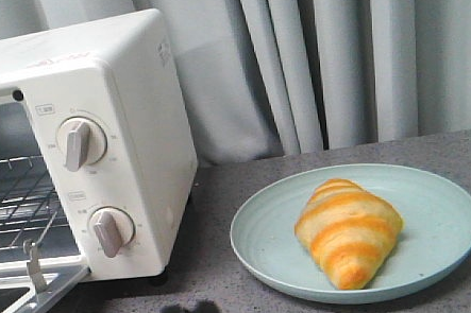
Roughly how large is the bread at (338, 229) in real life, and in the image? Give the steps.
Actual span ~ 7.8 cm
Edges: (305, 207), (384, 260)
Span in pixels = sqrt((384 - 305)**2 + (260 - 207)**2) = 95 px
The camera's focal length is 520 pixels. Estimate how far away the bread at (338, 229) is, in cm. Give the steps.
Depth = focal length * actual span / span in pixels = 520 * 7.8 / 95 = 42.7 cm
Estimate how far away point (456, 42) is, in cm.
58.1
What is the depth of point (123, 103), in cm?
37.2
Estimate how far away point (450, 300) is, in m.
0.365
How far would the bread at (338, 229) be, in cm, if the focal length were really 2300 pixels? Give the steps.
Depth = focal length * actual span / span in pixels = 2300 * 7.8 / 95 = 188.8 cm
